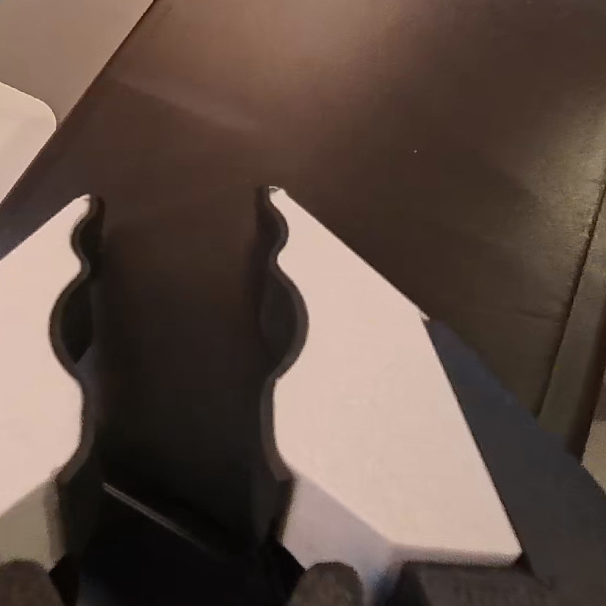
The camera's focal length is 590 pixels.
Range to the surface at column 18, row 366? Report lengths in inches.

3.1 inches

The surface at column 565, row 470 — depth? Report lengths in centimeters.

8.0 centimeters

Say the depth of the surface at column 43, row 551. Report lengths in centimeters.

6.8 centimeters

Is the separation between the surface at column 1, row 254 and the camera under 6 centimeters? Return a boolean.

false

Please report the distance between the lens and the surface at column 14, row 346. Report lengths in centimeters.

8.1 centimeters

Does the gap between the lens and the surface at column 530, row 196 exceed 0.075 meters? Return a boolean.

true

